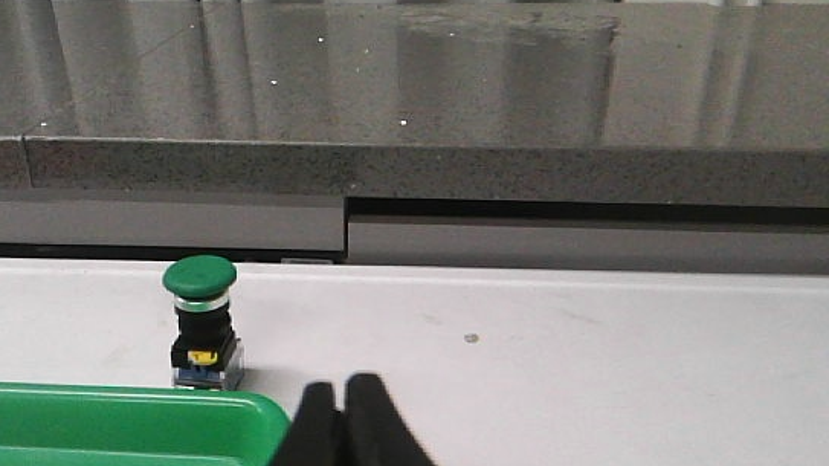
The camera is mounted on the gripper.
<question>How far ahead of the fingertips, in the direction they point, is the green cap at [199, 277] (inches)? Number only.</question>
<answer>10.1</answer>
<question>How far left/right must the TCP travel to sit in line with the green cap at [199, 277] (inches)? Number only. Use signs: + is left.</question>
<answer>3.0</answer>
